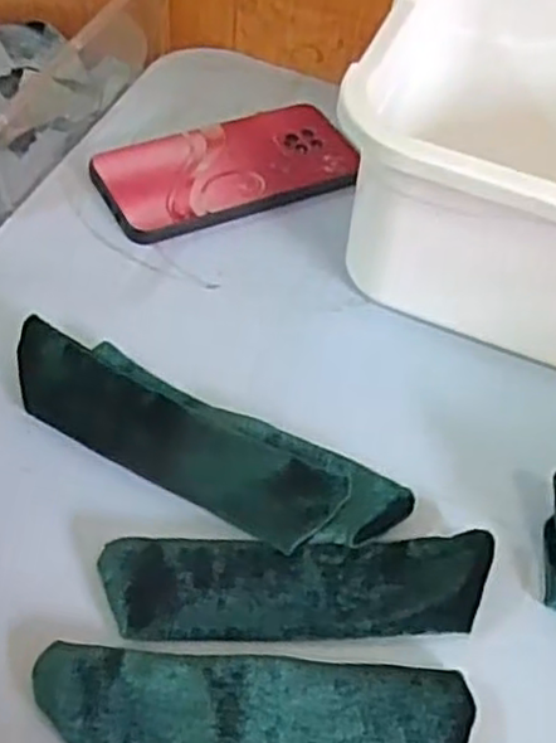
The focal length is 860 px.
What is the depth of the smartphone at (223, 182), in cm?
54.4
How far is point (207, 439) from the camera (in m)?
0.399
